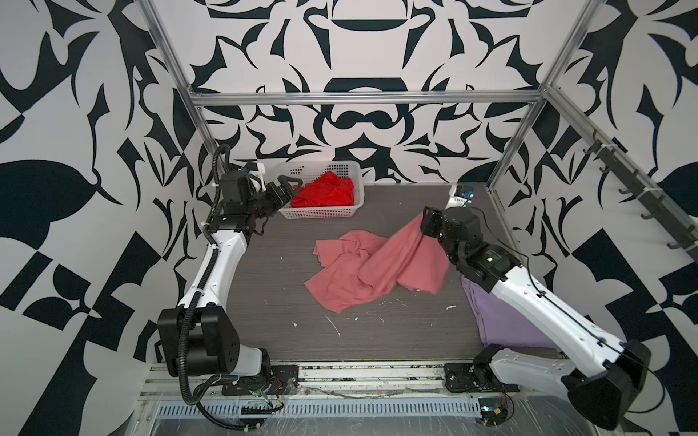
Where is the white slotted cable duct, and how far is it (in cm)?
(419, 406), 71.5 cm
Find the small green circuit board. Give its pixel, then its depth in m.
(493, 409), 0.716 m
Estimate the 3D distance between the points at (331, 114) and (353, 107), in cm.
8.8
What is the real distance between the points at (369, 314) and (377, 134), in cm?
67.1
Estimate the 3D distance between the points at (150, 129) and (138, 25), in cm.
27.5
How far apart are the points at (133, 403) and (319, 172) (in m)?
0.938
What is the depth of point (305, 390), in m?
0.735
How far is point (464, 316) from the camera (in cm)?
87.1
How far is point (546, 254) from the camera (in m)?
0.948
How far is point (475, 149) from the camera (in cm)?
115.2
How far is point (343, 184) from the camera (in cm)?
116.9
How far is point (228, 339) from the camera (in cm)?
45.5
